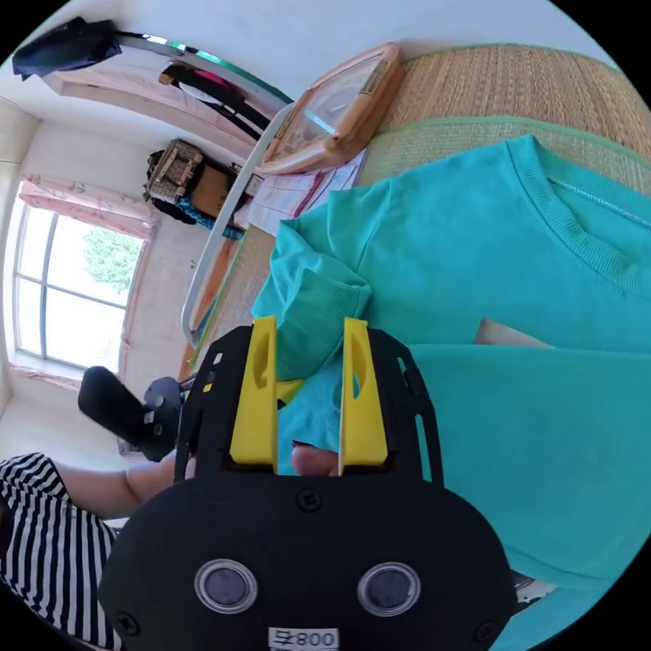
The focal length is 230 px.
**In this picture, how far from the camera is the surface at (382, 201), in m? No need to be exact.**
0.31 m

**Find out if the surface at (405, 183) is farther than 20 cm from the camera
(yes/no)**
yes

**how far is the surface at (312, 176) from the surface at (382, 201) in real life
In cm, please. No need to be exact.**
27 cm

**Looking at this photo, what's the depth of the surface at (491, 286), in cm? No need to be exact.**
19 cm

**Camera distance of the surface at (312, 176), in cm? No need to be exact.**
48 cm

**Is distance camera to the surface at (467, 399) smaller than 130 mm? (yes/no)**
no

